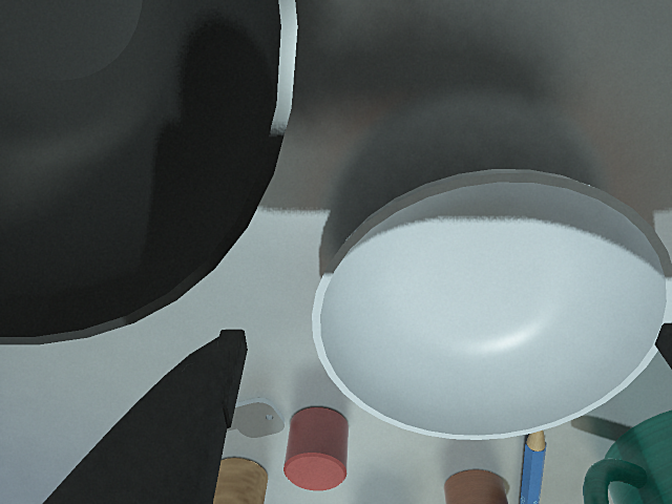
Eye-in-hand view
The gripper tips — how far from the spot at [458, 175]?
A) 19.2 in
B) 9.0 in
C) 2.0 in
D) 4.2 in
C) 2.0 in
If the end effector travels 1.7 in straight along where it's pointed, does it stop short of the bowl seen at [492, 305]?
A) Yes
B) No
A) Yes
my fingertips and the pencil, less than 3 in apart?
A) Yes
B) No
B) No
